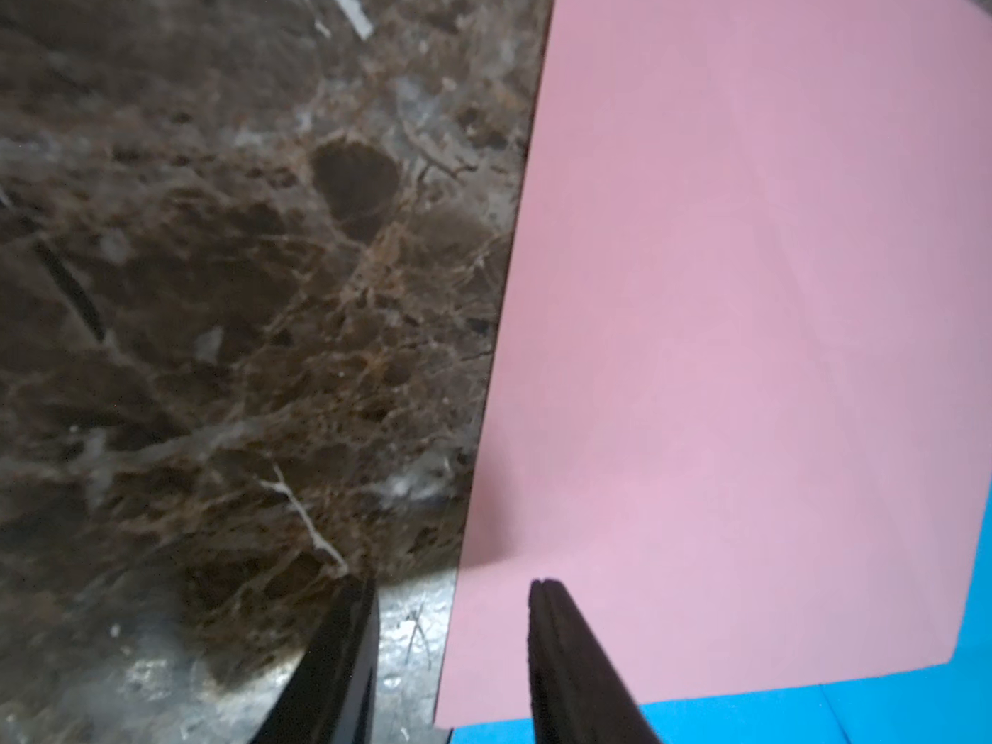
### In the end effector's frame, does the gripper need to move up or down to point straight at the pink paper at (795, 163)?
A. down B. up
B

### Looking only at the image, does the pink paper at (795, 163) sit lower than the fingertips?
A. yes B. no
B

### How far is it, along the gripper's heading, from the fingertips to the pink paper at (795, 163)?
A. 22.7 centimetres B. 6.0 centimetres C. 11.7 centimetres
B

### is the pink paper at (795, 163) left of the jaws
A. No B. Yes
A

